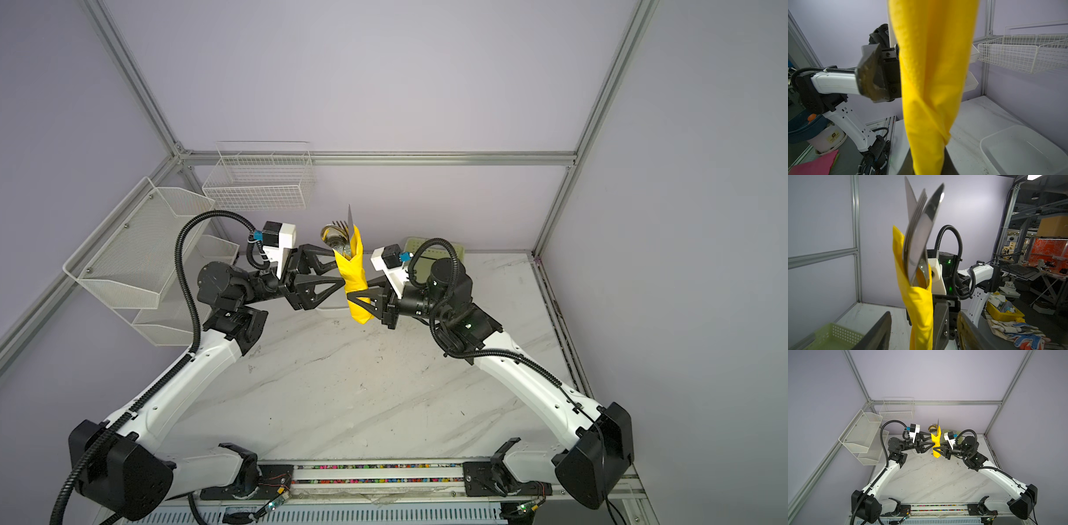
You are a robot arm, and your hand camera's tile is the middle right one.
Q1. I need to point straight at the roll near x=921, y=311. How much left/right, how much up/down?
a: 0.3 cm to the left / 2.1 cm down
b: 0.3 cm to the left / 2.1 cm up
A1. b

